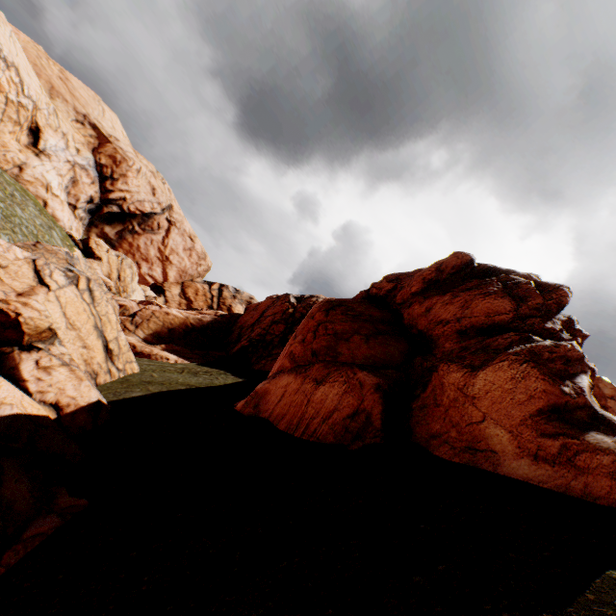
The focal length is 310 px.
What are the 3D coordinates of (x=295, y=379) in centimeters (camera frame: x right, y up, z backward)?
(-48, -265, -1138)

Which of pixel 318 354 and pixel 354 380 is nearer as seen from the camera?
pixel 354 380

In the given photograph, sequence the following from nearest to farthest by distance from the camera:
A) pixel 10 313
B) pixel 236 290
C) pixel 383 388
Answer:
pixel 383 388 → pixel 10 313 → pixel 236 290

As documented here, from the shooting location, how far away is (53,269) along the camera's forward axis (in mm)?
15328

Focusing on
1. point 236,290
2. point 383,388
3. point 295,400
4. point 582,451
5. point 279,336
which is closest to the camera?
point 582,451

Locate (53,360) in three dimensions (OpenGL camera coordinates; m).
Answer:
(-10.78, -2.22, -13.04)

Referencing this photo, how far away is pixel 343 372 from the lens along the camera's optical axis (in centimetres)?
1034

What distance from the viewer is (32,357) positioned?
1252 cm

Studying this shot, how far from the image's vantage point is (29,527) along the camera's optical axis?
683 centimetres

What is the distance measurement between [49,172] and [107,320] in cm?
3451

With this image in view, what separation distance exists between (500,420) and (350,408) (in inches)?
169

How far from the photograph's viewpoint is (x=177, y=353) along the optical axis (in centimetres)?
2648

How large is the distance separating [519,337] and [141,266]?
193 feet

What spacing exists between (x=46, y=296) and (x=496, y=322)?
18093 mm

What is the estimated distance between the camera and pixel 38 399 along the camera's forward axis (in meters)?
11.5

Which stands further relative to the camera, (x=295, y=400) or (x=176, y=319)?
(x=176, y=319)

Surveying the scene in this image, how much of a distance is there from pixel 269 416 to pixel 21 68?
4585 centimetres

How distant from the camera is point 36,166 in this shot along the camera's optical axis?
122 feet

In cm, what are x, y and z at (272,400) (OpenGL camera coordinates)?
(-134, -355, -1177)

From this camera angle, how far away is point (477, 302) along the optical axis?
9391 millimetres

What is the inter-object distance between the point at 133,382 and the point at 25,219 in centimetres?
2371

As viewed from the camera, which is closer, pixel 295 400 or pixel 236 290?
pixel 295 400

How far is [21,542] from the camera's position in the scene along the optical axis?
21.0 ft
